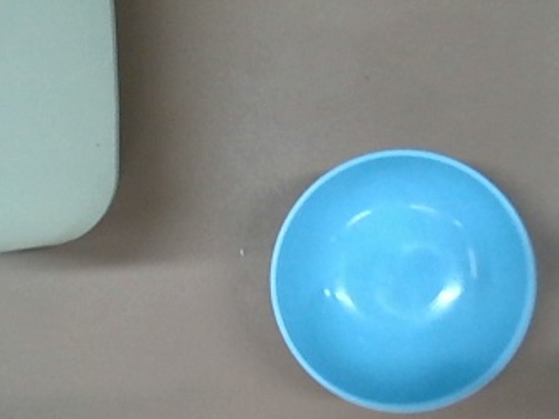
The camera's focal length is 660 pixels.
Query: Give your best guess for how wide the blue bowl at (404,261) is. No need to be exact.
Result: 0.14 meters
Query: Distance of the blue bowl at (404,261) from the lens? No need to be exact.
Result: 0.37 meters
